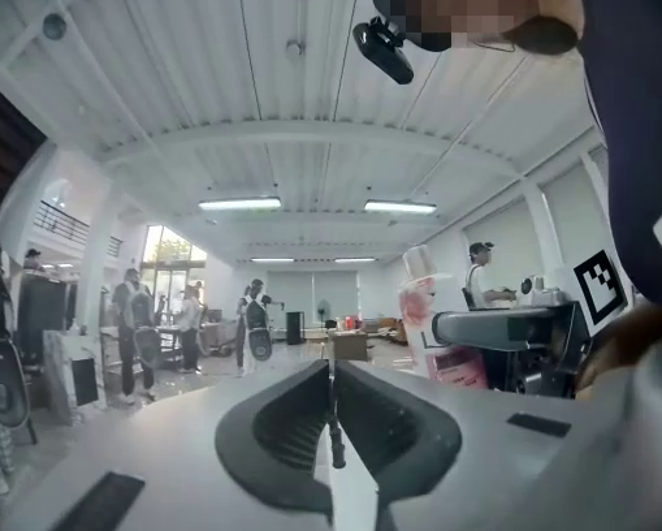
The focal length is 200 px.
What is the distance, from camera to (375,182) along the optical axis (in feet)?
9.380

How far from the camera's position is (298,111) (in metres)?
1.620

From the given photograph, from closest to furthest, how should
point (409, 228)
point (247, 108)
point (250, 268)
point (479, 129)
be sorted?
point (247, 108)
point (479, 129)
point (409, 228)
point (250, 268)

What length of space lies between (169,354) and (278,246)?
3.683 m

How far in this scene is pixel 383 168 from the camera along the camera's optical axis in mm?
2525

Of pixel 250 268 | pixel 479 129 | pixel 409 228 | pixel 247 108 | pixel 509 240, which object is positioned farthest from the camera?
pixel 250 268

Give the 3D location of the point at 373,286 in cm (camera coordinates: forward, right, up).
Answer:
(543.0, 120.1, -60.3)

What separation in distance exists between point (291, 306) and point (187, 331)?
110.49 inches

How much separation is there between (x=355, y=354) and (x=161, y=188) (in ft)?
12.816

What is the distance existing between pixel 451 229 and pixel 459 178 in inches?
64.15

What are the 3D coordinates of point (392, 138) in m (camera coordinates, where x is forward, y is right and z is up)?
(1.850, 0.653, 1.360)

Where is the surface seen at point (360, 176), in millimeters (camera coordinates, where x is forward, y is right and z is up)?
(2705, 434, 1297)

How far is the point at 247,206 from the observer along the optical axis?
264.4cm

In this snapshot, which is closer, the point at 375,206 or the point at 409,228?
the point at 375,206

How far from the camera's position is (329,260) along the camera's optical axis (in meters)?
5.572

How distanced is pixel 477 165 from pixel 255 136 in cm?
269.6

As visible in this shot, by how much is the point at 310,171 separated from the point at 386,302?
4147 mm

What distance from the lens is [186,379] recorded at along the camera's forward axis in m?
2.437

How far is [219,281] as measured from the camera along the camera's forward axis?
545.5cm

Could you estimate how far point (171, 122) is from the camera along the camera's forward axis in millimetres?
1438

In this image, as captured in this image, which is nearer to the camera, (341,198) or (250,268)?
(341,198)

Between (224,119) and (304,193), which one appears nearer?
(224,119)

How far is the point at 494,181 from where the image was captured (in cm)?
260.0
